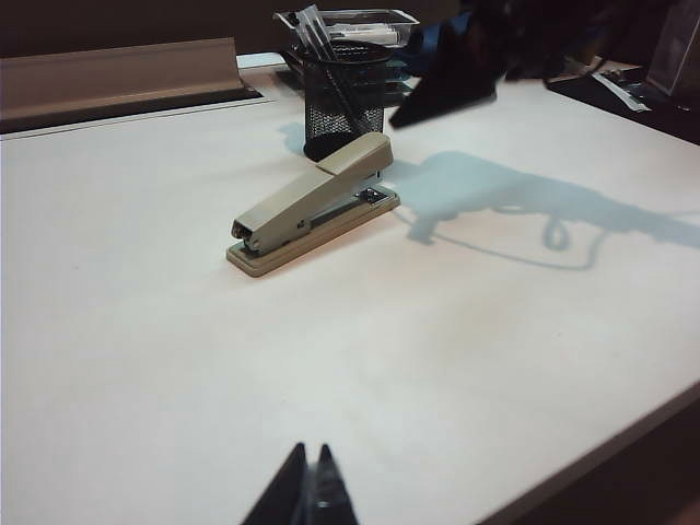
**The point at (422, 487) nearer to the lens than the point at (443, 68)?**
yes

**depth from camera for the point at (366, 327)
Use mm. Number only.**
310

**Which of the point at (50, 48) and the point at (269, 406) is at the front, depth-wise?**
point at (269, 406)

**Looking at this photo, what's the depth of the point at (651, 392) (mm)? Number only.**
275

